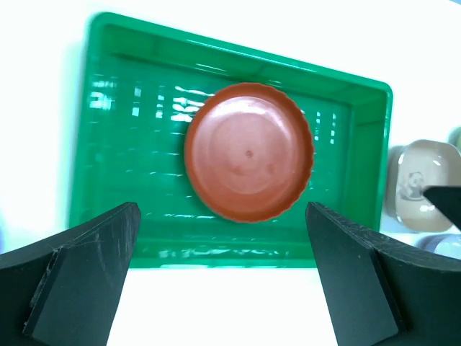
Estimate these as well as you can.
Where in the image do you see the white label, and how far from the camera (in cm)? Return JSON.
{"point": null, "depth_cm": null}
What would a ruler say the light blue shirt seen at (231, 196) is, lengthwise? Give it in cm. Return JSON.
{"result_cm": null}
How wide is the round reddish-brown plate from the gripper's point of view? Give it in cm. Return JSON.
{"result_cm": 17.4}
